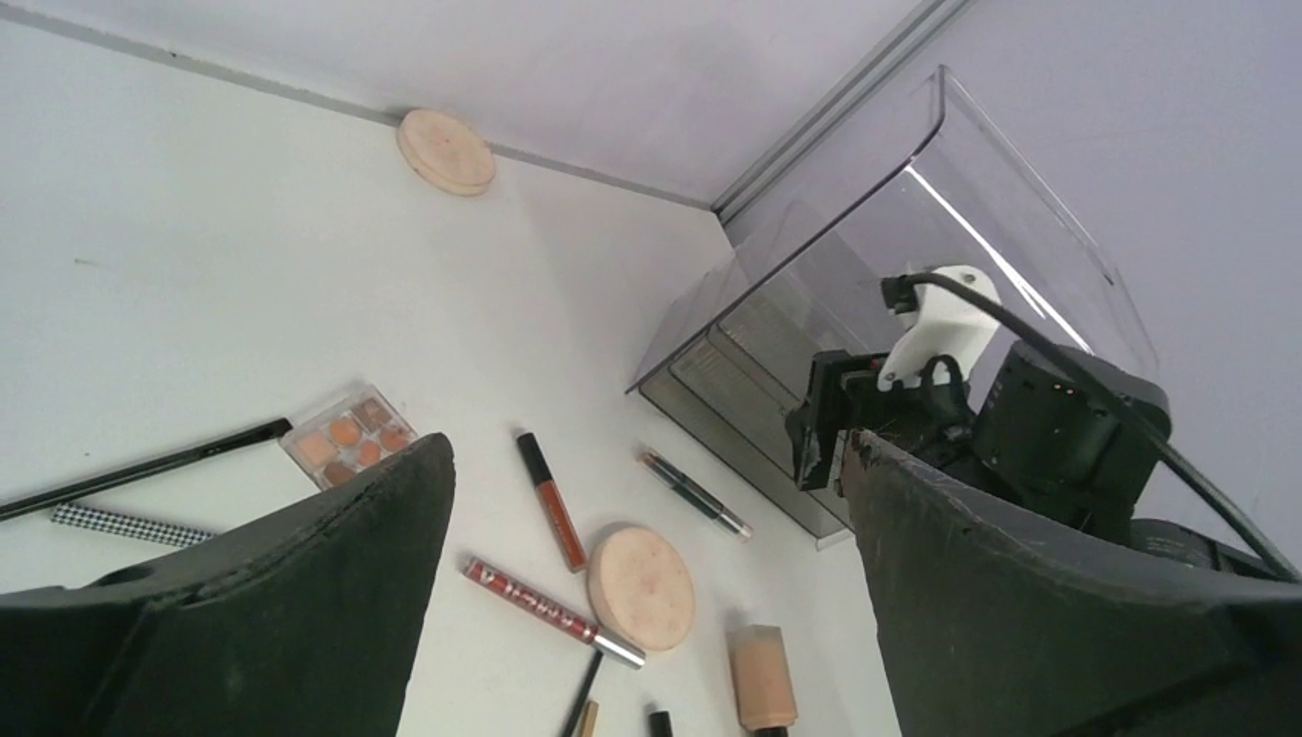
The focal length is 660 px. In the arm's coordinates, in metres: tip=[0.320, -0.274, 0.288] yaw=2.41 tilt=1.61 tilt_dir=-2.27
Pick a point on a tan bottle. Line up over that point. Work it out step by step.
Tan bottle: pixel (762, 674)
Where the gripper would land: (286, 714)
Gap right in the image ≈ 0.299 m
Gap up in the image ≈ 0.070 m
Image right, in the arm's axes = (cos(yaw), sin(yaw)) = (cos(2.41), sin(2.41)) = (-0.744, 0.668)
Image up, in the arm's axes = (-sin(yaw), cos(yaw)) = (-0.668, -0.744)
Move = gap right × image right + gap up × image up = 0.299 × (-0.744, 0.668) + 0.070 × (-0.668, -0.744) = (-0.269, 0.148) m
New position = tip + move = (0.320, -0.274) + (-0.269, 0.148) = (0.051, -0.126) m
Length of the move = √((-0.269)² + 0.148²) = 0.307 m
Lined up before moving (within 0.02 m)? 0.307 ≥ 0.02, so no
